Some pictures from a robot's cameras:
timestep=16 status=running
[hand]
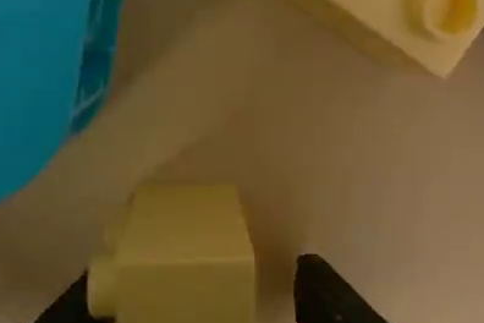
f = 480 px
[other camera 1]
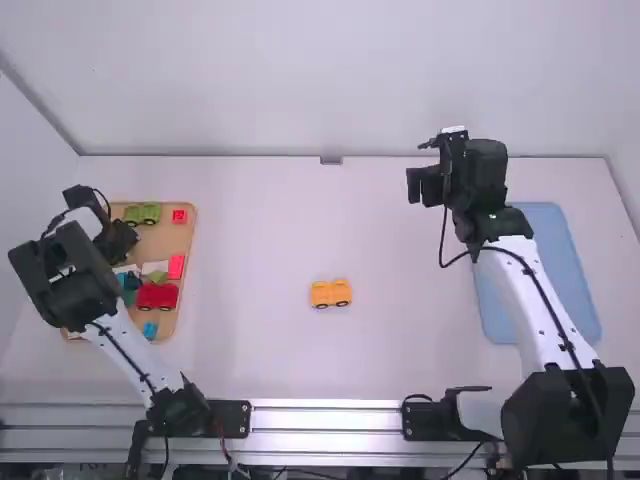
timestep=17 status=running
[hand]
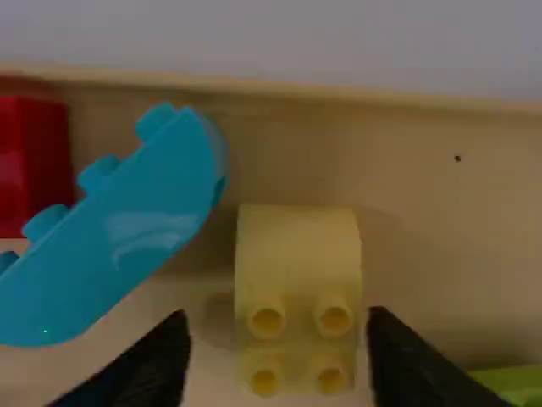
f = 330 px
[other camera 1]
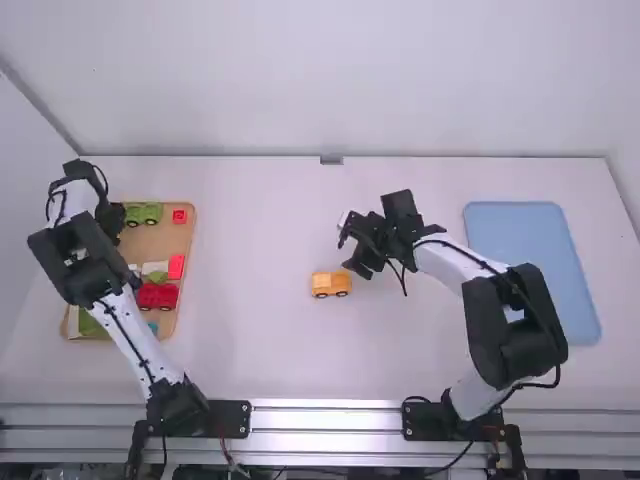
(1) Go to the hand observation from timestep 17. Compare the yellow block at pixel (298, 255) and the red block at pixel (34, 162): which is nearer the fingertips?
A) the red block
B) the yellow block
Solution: B) the yellow block
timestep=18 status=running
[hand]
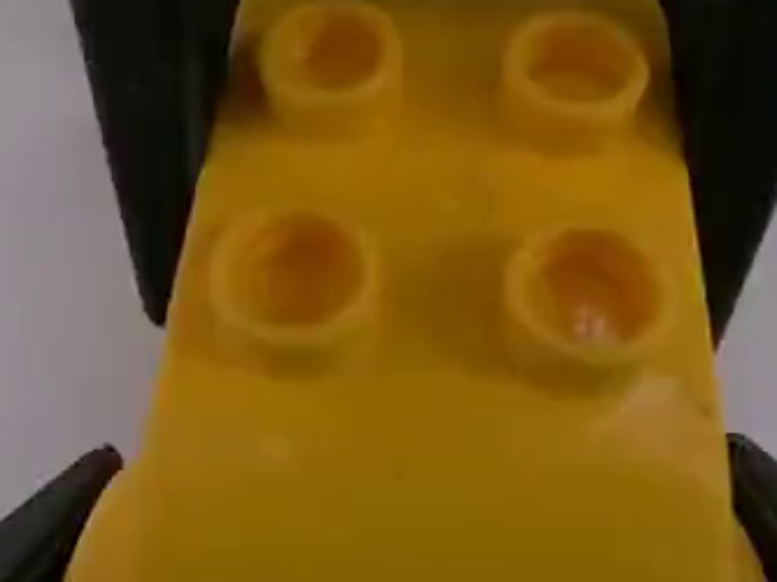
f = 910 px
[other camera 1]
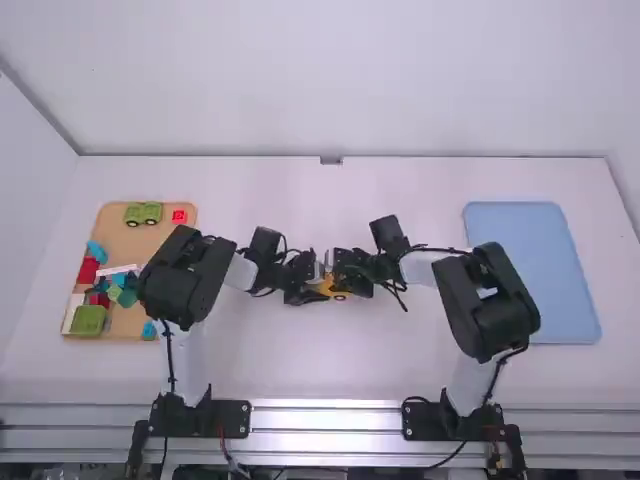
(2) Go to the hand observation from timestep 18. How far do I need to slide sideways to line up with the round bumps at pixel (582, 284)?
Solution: Right 1.0 cm
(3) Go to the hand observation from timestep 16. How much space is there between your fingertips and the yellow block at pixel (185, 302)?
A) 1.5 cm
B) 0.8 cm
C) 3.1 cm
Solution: C) 3.1 cm
